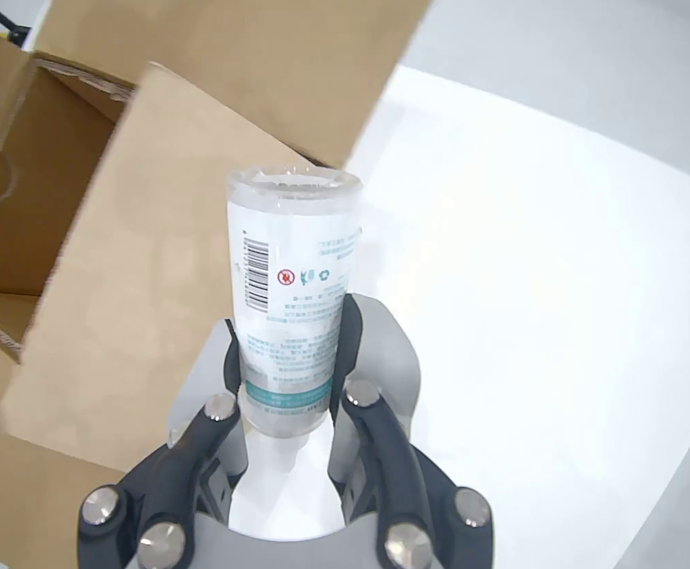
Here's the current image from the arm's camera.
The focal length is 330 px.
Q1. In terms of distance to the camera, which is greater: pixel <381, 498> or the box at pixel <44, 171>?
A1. box at pixel <44, 171>

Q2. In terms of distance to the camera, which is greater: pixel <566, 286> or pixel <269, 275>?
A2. pixel <566, 286>

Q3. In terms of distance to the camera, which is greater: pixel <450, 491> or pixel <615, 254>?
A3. pixel <615, 254>

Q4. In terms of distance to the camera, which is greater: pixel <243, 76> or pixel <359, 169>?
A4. pixel <359, 169>

